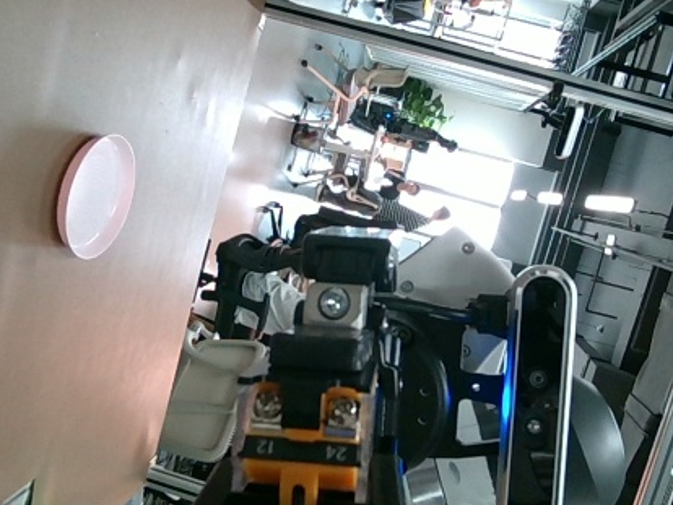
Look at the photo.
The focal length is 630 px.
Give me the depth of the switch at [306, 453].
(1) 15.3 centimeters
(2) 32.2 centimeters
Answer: 1
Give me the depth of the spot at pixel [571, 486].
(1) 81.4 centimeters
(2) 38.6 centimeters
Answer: 2
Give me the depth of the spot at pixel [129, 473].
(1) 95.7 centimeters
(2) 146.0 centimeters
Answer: 2
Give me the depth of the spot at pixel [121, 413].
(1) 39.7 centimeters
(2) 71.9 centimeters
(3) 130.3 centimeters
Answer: 3
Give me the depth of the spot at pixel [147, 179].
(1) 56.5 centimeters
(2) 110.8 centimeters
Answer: 2
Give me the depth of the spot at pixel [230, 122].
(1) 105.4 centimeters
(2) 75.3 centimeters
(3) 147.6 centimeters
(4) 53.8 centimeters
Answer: 3
